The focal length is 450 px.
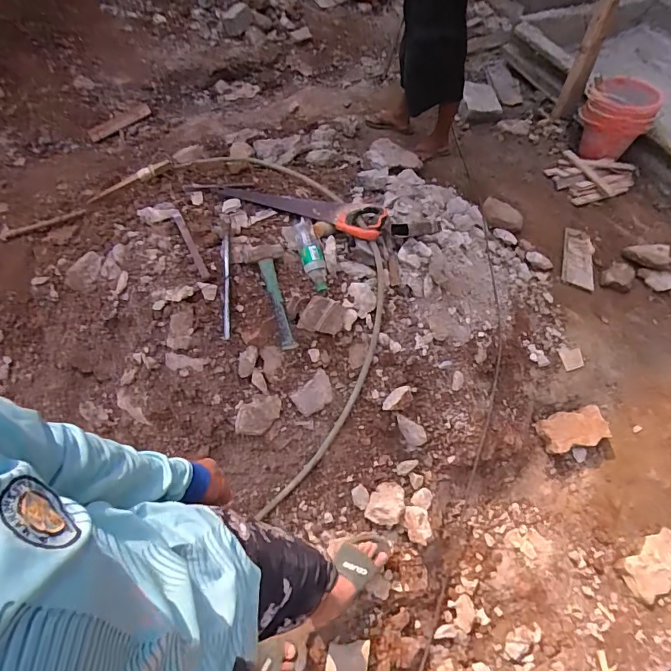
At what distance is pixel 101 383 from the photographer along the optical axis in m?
1.24

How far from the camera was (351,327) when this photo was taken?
1.24 m

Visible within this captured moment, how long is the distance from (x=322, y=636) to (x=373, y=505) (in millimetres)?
354

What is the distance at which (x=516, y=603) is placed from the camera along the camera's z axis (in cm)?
131.9

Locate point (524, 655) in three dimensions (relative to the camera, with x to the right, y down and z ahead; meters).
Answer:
(0.526, 0.884, 1.286)

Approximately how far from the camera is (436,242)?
141.0 centimetres

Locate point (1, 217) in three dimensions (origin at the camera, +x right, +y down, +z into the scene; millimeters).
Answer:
(-1454, -520, 1968)

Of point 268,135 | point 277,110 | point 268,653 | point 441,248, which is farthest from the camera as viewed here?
point 277,110

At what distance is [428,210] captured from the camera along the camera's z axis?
5.490 ft

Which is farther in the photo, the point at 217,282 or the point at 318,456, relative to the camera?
the point at 318,456

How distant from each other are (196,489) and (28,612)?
441 millimetres

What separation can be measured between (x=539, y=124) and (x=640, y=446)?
1.57m

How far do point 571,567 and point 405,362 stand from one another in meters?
0.81

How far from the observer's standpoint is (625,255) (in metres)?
1.82

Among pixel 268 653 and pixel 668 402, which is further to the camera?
pixel 668 402

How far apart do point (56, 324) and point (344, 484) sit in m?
0.94

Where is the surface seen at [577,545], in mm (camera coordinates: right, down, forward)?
(747, 644, 1403)

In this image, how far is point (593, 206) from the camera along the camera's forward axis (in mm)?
1939

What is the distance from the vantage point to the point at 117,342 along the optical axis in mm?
1211

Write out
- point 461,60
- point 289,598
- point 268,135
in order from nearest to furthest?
point 289,598, point 461,60, point 268,135

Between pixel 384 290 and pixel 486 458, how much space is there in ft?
1.92

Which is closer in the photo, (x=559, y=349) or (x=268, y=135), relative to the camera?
(x=559, y=349)

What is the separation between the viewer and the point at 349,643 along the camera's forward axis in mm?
1239
